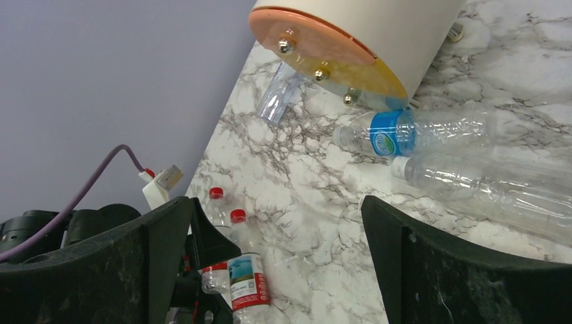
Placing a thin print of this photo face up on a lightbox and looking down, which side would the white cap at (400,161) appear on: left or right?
right

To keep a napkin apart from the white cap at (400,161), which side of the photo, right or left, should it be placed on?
left

